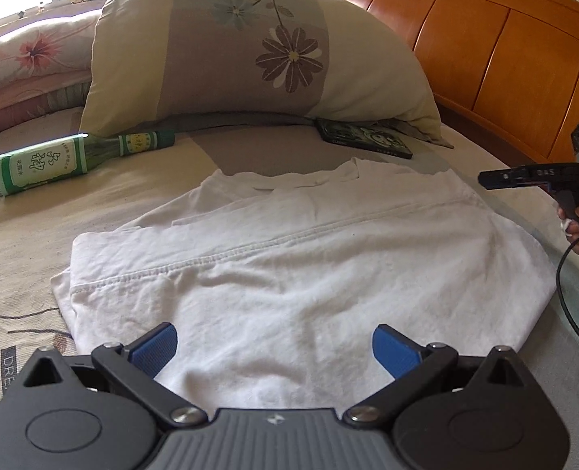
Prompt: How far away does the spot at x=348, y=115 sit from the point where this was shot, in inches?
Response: I'd estimate 18.9 inches.

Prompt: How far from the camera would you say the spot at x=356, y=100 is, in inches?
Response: Depth: 18.2 inches.

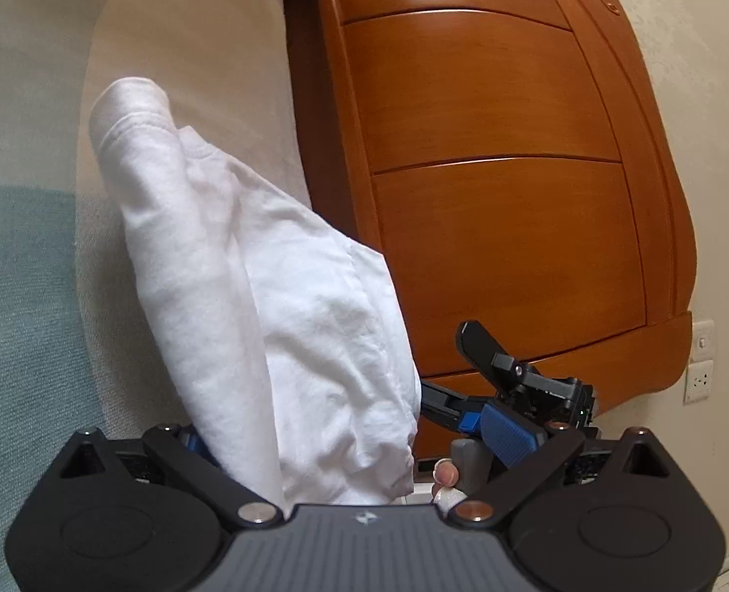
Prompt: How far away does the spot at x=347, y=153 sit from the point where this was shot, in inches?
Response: I'd estimate 17.9 inches.

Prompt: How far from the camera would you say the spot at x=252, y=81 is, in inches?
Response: Depth: 12.0 inches.

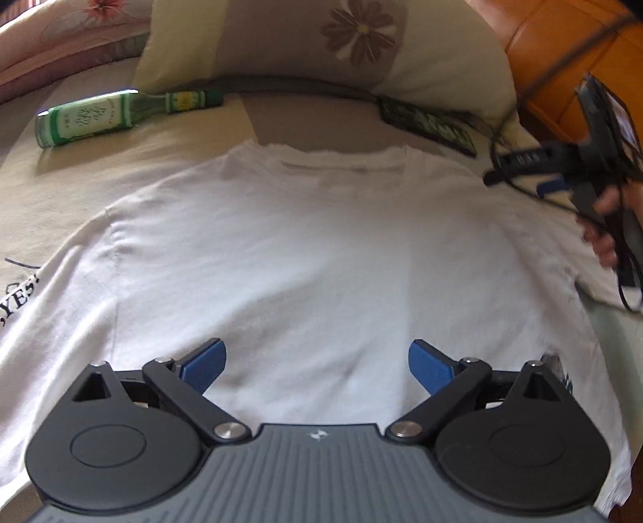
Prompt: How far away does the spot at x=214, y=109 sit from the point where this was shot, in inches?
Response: I'd estimate 12.0 inches.

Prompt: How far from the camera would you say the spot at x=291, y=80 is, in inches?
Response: Depth: 13.7 inches.

